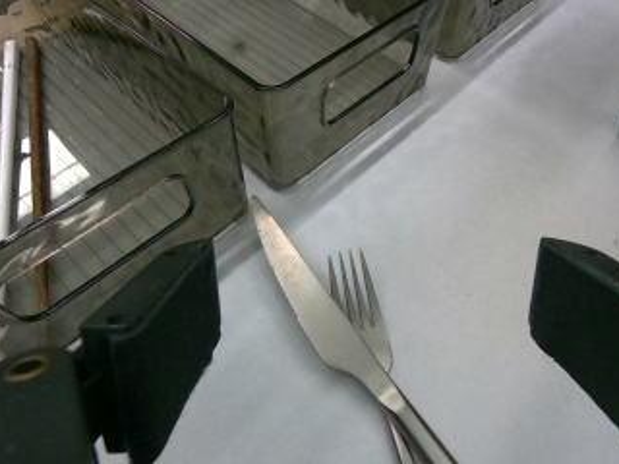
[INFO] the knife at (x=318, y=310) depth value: 0.199 m.
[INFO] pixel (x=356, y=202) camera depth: 0.251 m.
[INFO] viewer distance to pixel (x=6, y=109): 0.285 m.
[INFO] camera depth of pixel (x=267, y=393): 0.195 m.
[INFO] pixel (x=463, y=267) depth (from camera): 0.226 m.
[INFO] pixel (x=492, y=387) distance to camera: 0.192 m.
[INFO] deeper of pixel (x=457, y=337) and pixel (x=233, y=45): Pixel (x=233, y=45).
